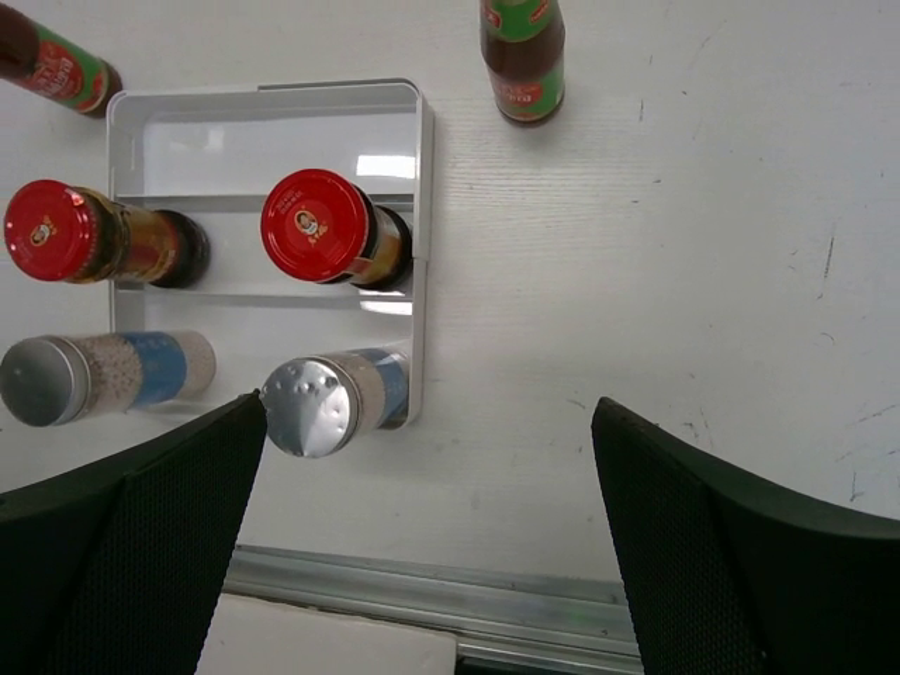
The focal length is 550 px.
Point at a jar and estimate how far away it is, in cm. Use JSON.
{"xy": [326, 235], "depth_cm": 32.1}
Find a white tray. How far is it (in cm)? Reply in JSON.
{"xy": [204, 155], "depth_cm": 47.9}
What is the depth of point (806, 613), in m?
0.061
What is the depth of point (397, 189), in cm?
45.0
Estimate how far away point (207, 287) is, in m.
0.485
